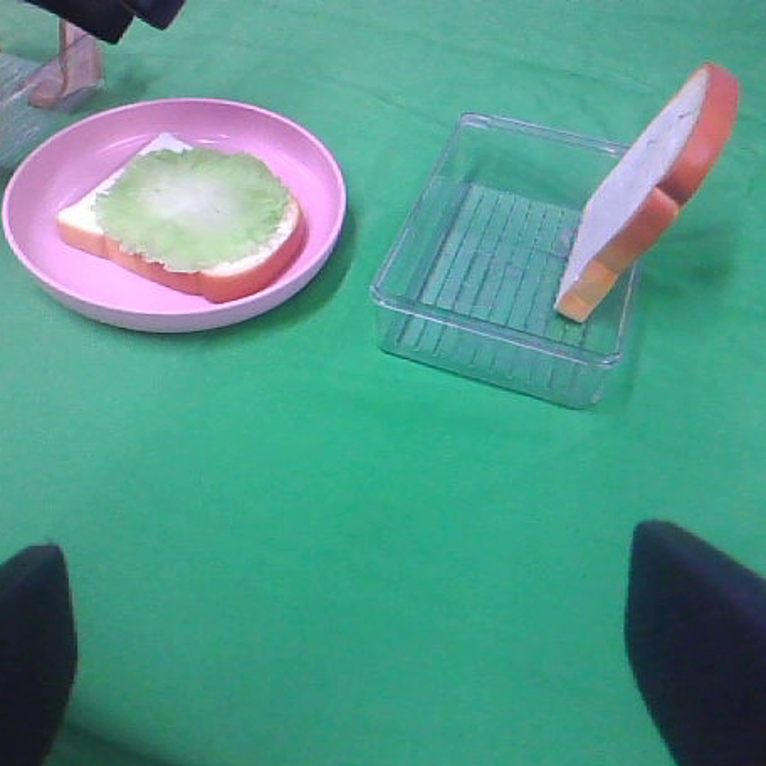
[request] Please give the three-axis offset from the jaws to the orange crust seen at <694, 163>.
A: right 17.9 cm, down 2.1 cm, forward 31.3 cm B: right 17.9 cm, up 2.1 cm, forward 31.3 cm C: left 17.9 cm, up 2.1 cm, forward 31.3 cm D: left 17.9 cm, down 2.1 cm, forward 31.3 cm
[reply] B
